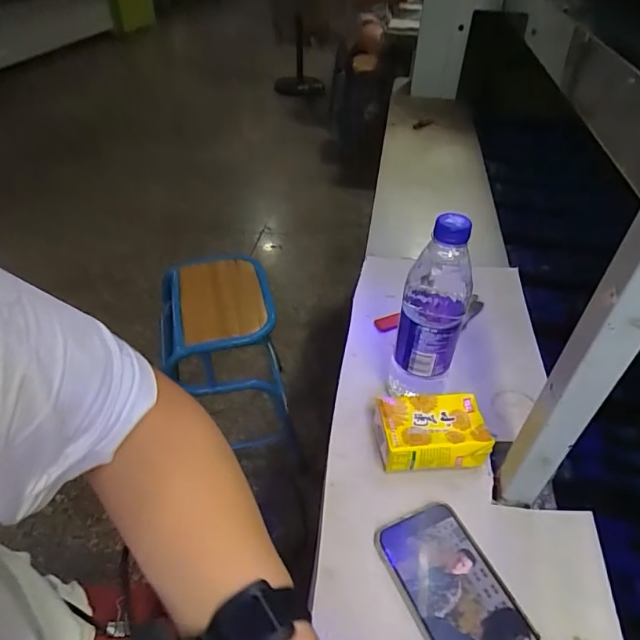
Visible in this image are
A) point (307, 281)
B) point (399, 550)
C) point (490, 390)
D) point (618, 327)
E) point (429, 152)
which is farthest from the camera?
point (307, 281)

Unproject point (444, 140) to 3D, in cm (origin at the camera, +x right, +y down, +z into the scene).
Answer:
(32.4, -46.7, 121.7)

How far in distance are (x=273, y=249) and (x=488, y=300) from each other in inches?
61.41

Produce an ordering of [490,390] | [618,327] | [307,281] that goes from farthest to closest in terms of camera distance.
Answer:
[307,281]
[490,390]
[618,327]

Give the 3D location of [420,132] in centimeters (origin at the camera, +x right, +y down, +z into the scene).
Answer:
(26.7, -49.9, 124.6)

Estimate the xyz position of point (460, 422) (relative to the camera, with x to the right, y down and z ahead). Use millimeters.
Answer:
(144, 105, 480)

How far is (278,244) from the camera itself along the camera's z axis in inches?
85.21

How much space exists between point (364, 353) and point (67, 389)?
384mm

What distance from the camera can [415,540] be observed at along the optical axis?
417mm

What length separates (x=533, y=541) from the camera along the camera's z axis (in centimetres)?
42.5

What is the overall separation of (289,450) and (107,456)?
0.887 metres

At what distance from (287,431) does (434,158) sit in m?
0.795

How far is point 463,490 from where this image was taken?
18.21 inches

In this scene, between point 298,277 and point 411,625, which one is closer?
point 411,625

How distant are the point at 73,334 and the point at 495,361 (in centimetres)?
47.9

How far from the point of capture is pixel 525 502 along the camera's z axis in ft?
1.463

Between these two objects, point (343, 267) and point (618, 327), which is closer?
point (618, 327)

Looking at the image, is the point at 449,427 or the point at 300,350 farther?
the point at 300,350

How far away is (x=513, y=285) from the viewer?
70.5cm

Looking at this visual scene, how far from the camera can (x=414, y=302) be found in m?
0.487

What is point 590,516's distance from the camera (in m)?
0.432

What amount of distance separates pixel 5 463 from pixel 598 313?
0.361 metres

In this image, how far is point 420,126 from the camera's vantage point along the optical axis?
50.17 inches
